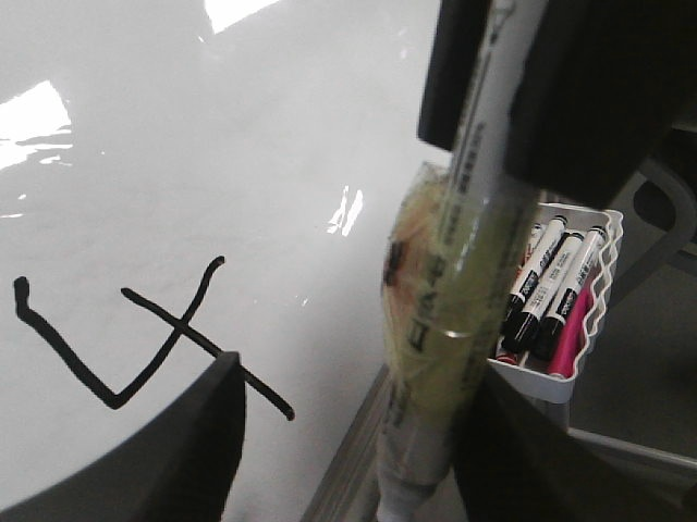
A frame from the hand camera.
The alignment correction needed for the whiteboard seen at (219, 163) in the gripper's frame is 47 mm left and 27 mm up.
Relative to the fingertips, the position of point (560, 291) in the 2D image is higher.
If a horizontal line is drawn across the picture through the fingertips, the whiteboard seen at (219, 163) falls above it.
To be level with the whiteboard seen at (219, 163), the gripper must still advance 104 mm.
